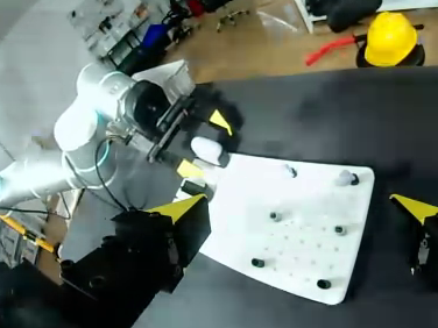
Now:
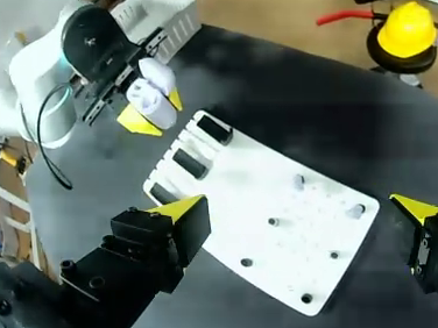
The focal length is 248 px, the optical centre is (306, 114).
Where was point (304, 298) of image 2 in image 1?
[321, 284]
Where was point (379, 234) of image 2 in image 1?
[383, 200]
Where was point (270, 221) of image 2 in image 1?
[272, 216]
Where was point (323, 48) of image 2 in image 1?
hidden
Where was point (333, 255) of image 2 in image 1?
[340, 230]
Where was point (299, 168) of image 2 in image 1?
[292, 163]
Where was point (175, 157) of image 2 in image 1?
[183, 189]
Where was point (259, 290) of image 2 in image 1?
[273, 288]
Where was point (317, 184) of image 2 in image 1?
[310, 171]
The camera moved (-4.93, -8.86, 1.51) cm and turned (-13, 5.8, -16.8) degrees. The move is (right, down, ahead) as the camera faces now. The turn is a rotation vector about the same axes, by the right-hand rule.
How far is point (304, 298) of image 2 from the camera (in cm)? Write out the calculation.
Same point in image 1: (321, 284)
Lens distortion: too large to triangulate
Estimated depth ≈ 21.7 cm
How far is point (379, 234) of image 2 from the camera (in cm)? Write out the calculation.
Same point in image 1: (383, 200)
Lens distortion: too large to triangulate
Estimated depth ≈ 25.5 cm
